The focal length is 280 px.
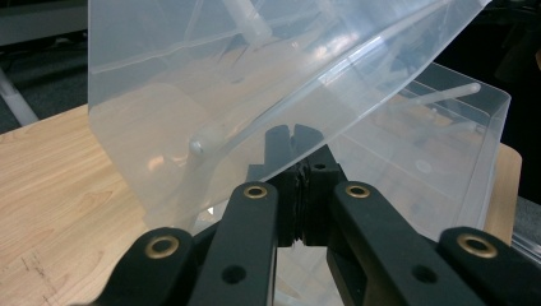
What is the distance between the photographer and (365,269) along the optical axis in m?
0.059

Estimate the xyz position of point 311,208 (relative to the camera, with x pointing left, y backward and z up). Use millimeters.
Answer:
(-13, -85, -17)

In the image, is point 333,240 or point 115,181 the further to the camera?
point 115,181

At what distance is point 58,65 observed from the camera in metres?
1.602

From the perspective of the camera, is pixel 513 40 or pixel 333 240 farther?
pixel 513 40

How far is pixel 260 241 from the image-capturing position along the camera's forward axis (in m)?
0.059

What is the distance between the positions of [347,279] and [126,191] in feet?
1.081

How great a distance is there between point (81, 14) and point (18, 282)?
164.9 cm

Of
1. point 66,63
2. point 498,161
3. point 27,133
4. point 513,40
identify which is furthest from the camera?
point 66,63

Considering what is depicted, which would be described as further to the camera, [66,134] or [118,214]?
[66,134]

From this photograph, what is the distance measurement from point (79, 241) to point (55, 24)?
160.0cm

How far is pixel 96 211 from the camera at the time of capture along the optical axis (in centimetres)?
31.2

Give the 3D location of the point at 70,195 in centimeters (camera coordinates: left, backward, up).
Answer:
(23.2, -32.1, -5.1)

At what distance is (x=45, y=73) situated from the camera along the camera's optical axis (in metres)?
1.533

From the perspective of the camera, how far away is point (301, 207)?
89 millimetres

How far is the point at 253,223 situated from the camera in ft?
0.212

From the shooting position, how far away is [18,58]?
1.601 meters

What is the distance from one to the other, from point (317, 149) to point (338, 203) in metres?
0.025

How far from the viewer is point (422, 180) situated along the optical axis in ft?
1.192

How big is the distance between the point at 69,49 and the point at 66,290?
2016 millimetres

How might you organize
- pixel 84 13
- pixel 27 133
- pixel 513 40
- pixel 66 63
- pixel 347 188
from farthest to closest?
pixel 66 63
pixel 84 13
pixel 27 133
pixel 513 40
pixel 347 188

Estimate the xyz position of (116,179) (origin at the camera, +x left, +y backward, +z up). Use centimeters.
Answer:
(19.2, -34.6, -3.4)

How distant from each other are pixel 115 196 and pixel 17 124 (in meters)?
1.313
